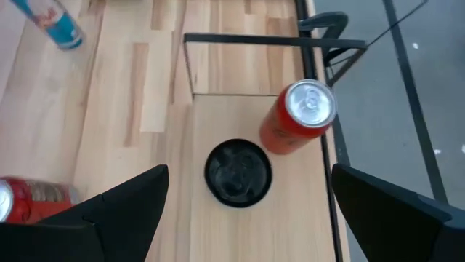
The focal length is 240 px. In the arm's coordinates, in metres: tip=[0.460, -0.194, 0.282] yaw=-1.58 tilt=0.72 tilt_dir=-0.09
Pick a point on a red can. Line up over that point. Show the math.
Red can: pixel (298, 117)
Going straight down, the gripper lands at: (225, 204)
Offset right in the picture ~ 0.066 m
Offset up in the picture ~ 0.080 m
Picture right, in the arm's axes = (cos(yaw), sin(yaw)) = (cos(-1.58), sin(-1.58)) = (-0.009, -1.000)
Picture up, in the arm's axes = (-sin(yaw), cos(yaw)) = (1.000, -0.009)
Move = offset right * picture right + offset up * picture up = 0.066 * (-0.009, -1.000) + 0.080 * (1.000, -0.009) = (0.079, -0.067) m
Goal = tip + move = (0.460, -0.194) + (0.079, -0.067) = (0.539, -0.261) m
Length of the move = sqrt(0.079**2 + (-0.067)**2) = 0.104 m
Lined up to begin with (within 0.02 m)? 0.104 >= 0.02, so no
